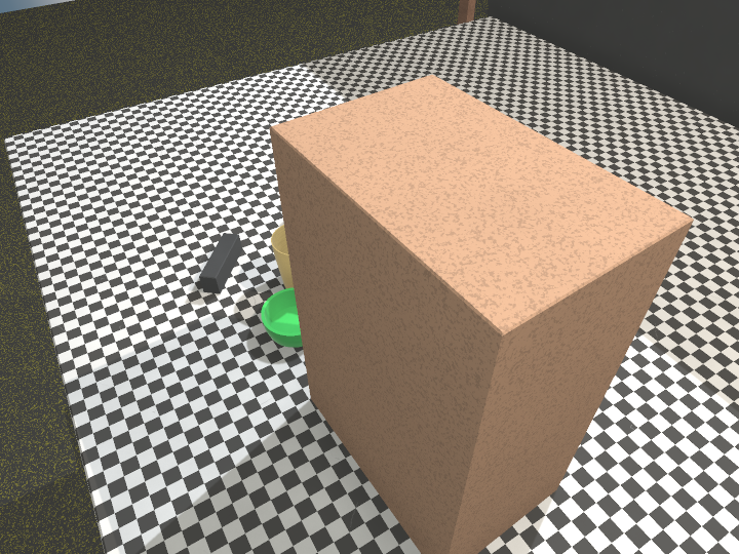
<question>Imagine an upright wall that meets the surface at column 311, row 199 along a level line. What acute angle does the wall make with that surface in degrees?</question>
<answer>0°</answer>
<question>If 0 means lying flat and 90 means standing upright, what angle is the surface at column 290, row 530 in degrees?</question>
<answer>0°</answer>
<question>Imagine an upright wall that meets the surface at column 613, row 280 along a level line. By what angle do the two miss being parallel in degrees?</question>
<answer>0°</answer>
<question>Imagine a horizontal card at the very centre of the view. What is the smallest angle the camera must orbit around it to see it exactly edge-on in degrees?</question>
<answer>44°</answer>
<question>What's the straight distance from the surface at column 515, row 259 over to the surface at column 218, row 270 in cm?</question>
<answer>38.5 cm</answer>
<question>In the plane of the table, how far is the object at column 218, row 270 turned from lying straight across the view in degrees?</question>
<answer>80°</answer>
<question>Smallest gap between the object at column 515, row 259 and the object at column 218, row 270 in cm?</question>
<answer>15.7 cm</answer>
